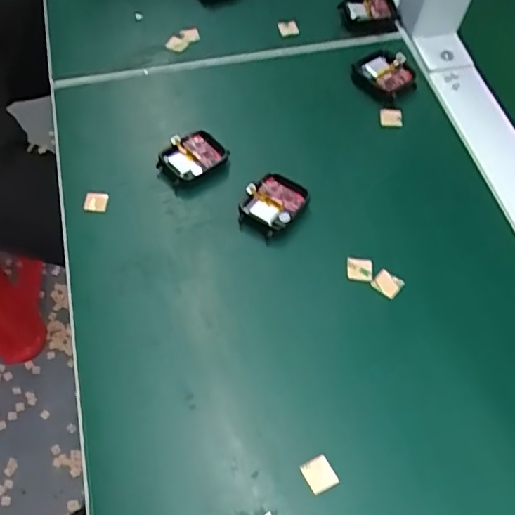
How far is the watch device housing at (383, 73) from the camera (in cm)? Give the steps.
Edges: (351, 76), (415, 76)
Actual span ~ 5.1 cm
Span in pixels = 415 - 351 = 64 px
Focal length ~ 540 px
Distance from the camera = focal length * actual span / span in pixels = 540 * 5.1 / 64 = 43.0 cm
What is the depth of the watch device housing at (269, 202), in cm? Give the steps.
Edges: (295, 182), (266, 237)
Actual span ~ 4.3 cm
Span in pixels = sqrt((295 - 266)**2 + (237 - 182)**2) = 62 px
Distance from the camera = focal length * actual span / span in pixels = 540 * 4.3 / 62 = 37.5 cm
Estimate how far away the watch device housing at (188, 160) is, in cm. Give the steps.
Edges: (211, 135), (171, 180)
Actual span ~ 4.4 cm
Span in pixels = sqrt((211 - 171)**2 + (180 - 135)**2) = 60 px
Distance from the camera = focal length * actual span / span in pixels = 540 * 4.4 / 60 = 39.6 cm
